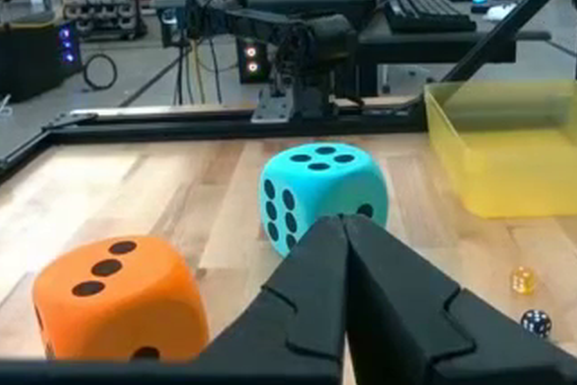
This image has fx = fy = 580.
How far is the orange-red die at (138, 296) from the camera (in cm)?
30.9
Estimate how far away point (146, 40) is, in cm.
539.9
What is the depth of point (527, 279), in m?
0.420
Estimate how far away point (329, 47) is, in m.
0.741
